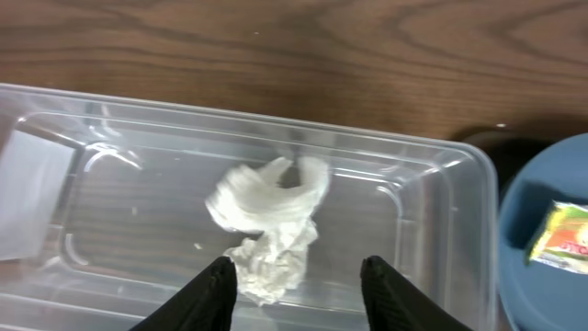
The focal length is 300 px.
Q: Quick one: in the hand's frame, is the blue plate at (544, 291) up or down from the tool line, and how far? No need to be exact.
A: Jog 13 cm down.
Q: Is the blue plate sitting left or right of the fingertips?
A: I'm going with right.
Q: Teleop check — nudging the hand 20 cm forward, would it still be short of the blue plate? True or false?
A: False
